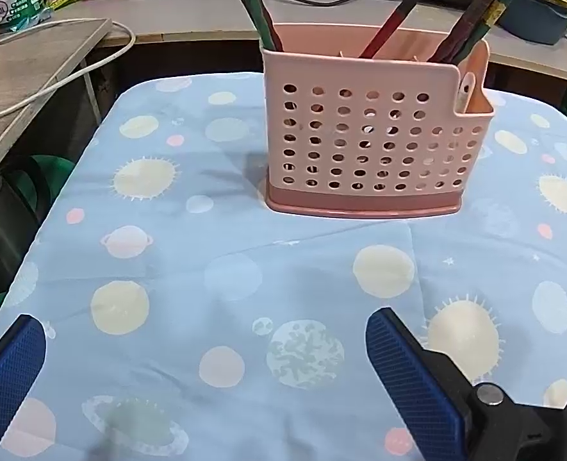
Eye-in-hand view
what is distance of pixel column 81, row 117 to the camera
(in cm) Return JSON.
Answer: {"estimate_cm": 60.0}
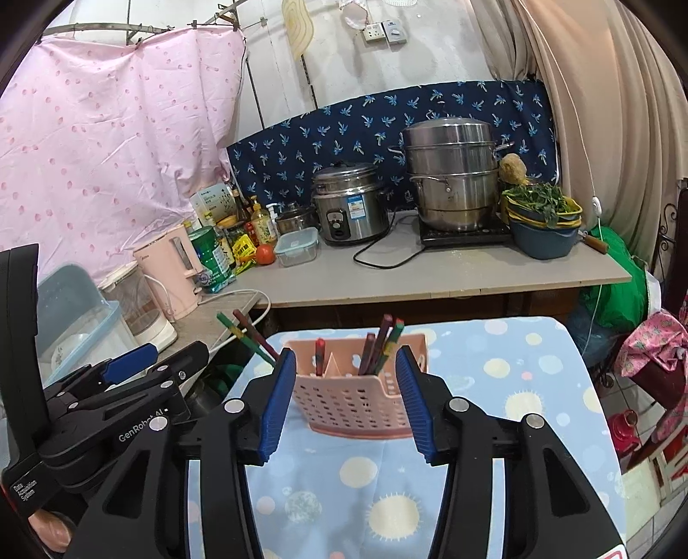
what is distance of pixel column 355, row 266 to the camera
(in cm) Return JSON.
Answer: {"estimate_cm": 76.6}
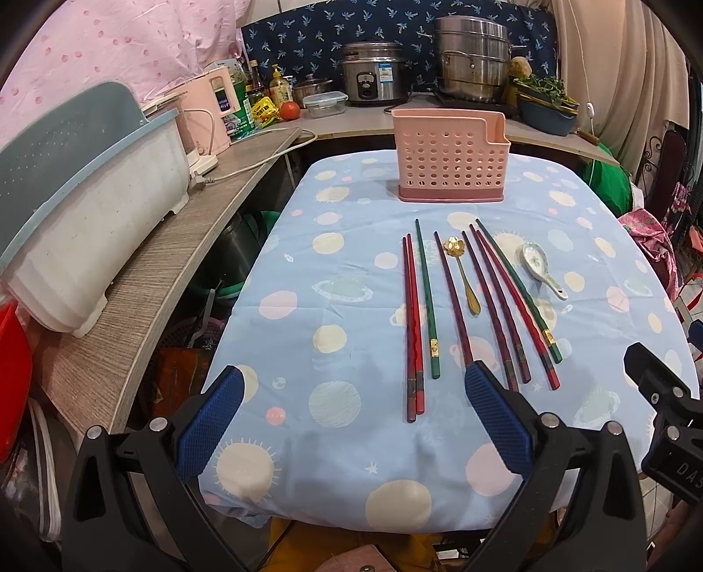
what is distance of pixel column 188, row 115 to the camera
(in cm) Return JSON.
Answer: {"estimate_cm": 48.2}
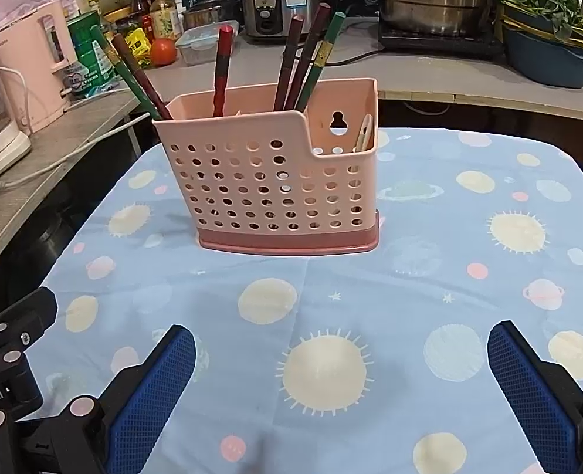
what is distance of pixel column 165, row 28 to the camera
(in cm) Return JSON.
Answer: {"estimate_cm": 89.5}
